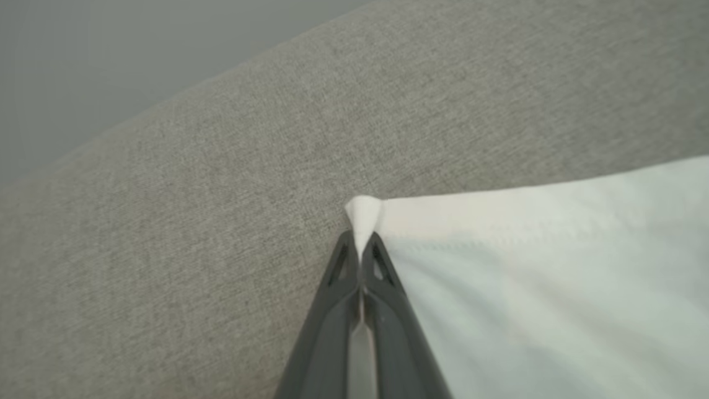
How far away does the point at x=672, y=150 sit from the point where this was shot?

9 cm

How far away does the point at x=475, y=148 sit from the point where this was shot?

10 cm

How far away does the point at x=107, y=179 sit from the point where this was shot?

13 cm

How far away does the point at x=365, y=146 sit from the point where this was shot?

11 cm

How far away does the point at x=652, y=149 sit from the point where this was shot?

9 cm

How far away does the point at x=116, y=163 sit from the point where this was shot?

13 cm

